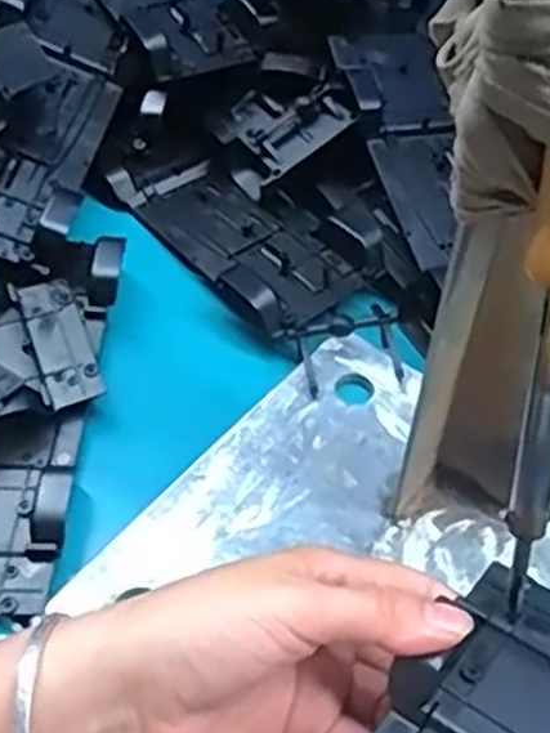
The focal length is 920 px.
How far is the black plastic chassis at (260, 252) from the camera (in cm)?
47.6
